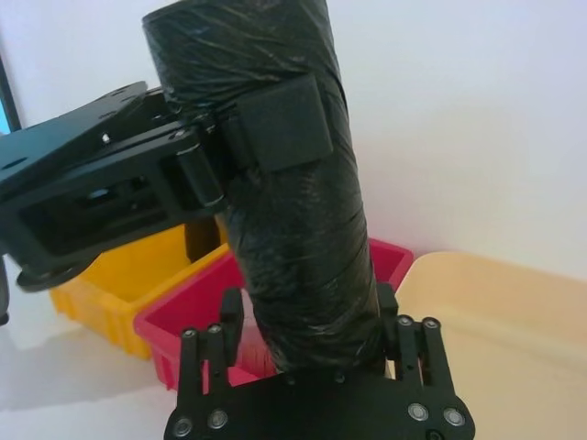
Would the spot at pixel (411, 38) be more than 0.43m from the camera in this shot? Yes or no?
no
